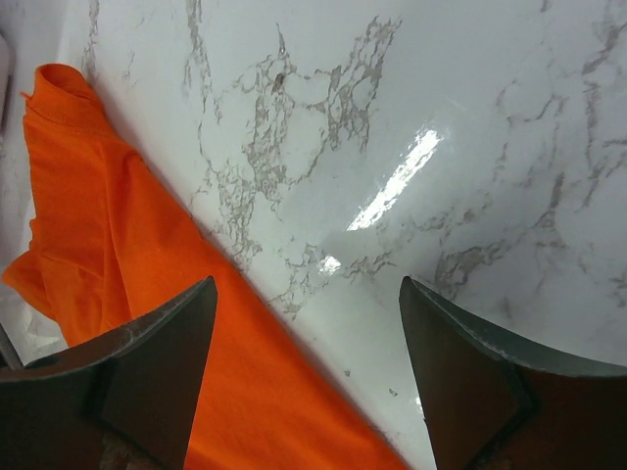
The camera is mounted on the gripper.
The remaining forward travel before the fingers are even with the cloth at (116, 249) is 62 millimeters.
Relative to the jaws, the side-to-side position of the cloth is 115 millimeters to the left.
